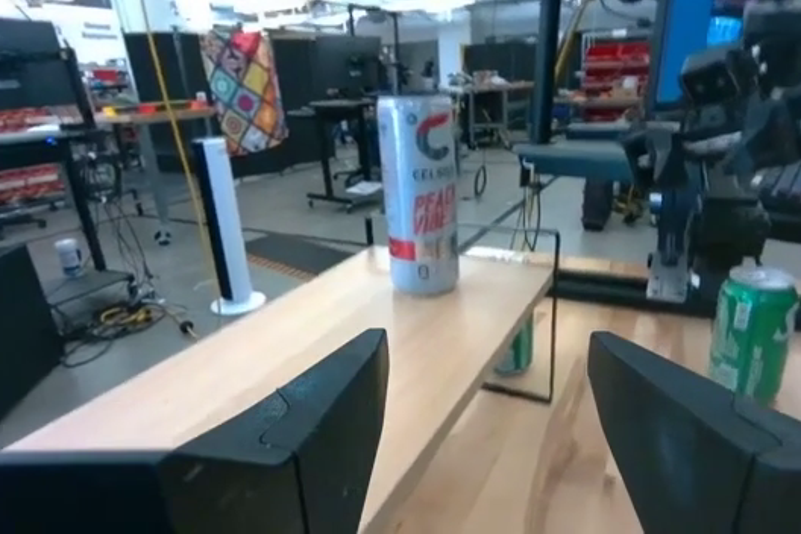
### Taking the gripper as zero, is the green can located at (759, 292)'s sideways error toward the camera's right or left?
Right.

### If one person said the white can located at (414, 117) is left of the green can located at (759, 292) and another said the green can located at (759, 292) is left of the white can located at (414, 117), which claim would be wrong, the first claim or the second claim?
The second claim.

